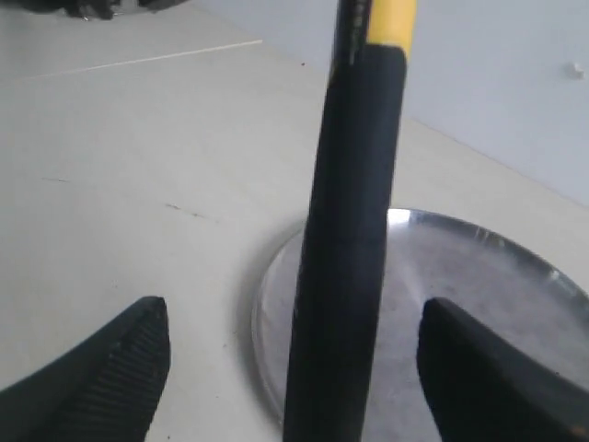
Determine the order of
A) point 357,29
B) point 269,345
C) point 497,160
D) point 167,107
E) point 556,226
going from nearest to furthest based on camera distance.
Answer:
point 357,29
point 269,345
point 556,226
point 497,160
point 167,107

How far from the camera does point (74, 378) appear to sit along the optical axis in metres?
0.077

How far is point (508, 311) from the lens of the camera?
0.352 metres

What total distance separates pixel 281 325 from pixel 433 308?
0.226 meters

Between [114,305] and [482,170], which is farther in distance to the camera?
[482,170]

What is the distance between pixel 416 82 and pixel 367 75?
537 mm

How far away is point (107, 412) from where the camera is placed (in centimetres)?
8.4

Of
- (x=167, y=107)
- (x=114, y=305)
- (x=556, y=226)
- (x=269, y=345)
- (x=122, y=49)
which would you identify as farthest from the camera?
(x=122, y=49)

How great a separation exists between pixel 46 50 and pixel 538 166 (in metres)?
0.695

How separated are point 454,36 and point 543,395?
1.737ft

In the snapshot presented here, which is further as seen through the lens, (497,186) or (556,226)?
(497,186)

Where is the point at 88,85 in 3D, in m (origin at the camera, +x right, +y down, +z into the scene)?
(-0.272, -0.158, 0.610)

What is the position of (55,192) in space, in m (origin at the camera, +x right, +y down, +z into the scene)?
(-0.221, -0.010, 0.426)

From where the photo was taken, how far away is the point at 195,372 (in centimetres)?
29.3

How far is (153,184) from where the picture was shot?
1.478ft

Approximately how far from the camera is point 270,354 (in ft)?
0.985

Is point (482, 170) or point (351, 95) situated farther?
point (482, 170)

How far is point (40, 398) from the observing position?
0.071 meters

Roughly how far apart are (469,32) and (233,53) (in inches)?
15.27

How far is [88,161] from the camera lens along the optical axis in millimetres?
472

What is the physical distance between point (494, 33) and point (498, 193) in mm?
172

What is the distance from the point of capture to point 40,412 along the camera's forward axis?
6.7 cm

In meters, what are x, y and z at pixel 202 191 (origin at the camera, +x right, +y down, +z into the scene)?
(-0.089, -0.012, 0.448)
